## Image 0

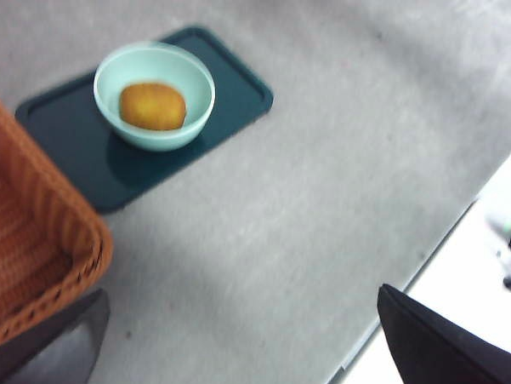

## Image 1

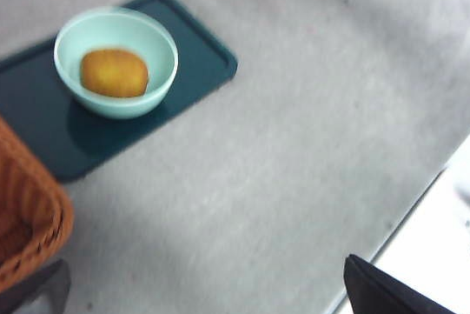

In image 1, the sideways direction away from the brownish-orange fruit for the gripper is right.
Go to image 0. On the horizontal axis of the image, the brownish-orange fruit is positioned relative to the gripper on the left.
